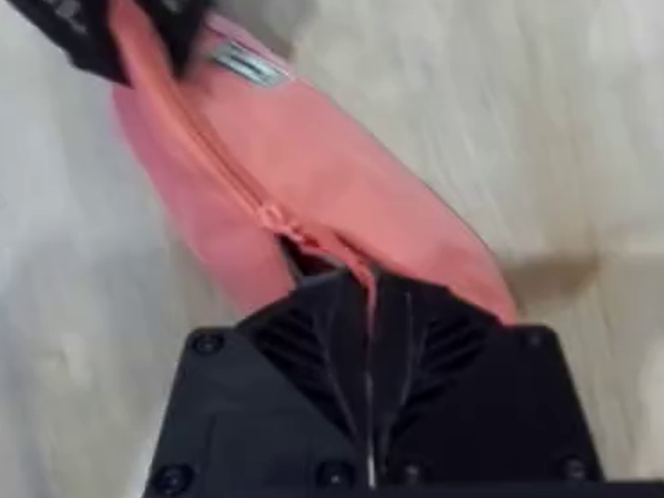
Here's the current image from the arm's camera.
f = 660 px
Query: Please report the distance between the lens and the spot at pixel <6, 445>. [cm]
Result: Its depth is about 36.7 cm.
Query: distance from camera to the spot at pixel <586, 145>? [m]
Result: It's about 0.290 m away.
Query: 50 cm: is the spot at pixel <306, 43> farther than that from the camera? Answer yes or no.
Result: no
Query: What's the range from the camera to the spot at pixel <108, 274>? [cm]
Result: About 34.9 cm.
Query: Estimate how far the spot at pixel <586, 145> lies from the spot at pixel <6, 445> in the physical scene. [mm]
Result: About 338 mm.
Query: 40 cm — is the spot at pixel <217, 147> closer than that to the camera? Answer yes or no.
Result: yes
